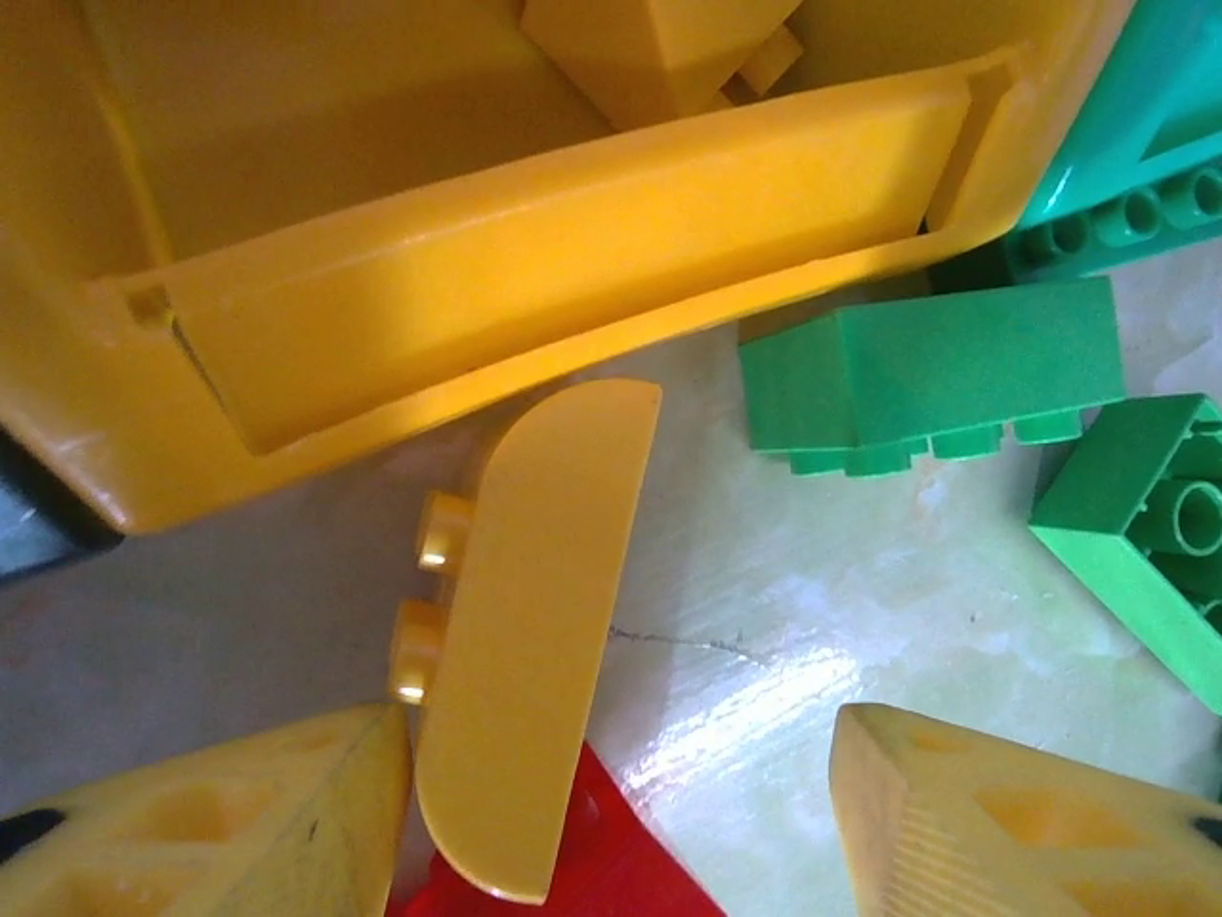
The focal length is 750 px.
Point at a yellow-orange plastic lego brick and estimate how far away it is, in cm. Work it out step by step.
Pixel: (531, 553)
Opposite edges: (449, 861), (557, 394)
Apparent size = √((557 − 449)² + (861 − 394)²) = 479 px
Physical size ≈ 5.5 cm
Distance = focal length × physical size / apparent size = 750 × 5.5 / 479 = 8.6 cm
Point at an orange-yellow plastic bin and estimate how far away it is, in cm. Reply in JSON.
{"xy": [308, 230], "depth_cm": 6.6}
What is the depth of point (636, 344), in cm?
8.8
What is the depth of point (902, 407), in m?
0.102
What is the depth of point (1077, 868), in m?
0.058
